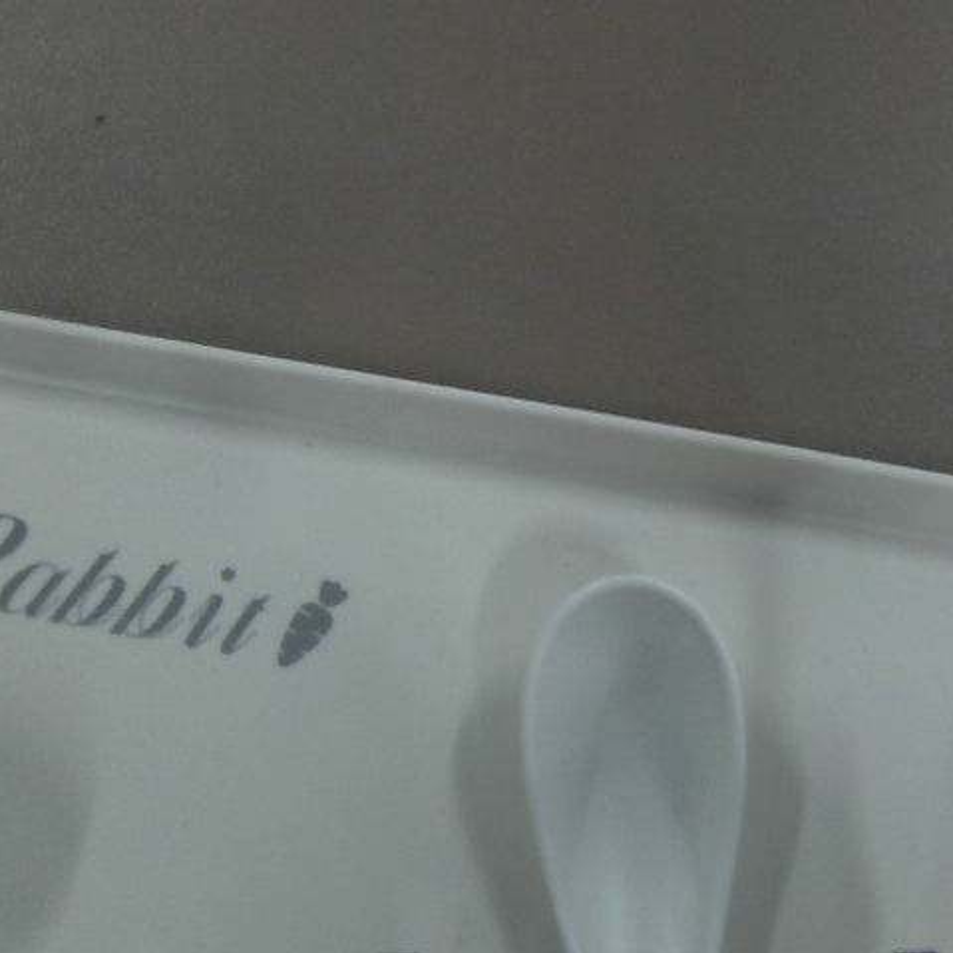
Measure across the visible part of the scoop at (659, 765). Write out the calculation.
Physical size ≈ 3.7 cm
Edges: (526, 765), (743, 765)
Size in the image = 743 - 526 = 217 px
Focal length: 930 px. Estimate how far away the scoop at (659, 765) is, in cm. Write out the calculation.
Depth = focal length × physical size / size in the image = 930 × 3.7 / 217 = 15.9 cm
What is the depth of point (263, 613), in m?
0.169
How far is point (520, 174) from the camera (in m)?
0.199
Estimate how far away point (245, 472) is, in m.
0.177
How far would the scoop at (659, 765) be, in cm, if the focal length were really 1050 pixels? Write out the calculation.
Depth = focal length × physical size / size in the image = 1050 × 3.7 / 217 = 17.9 cm
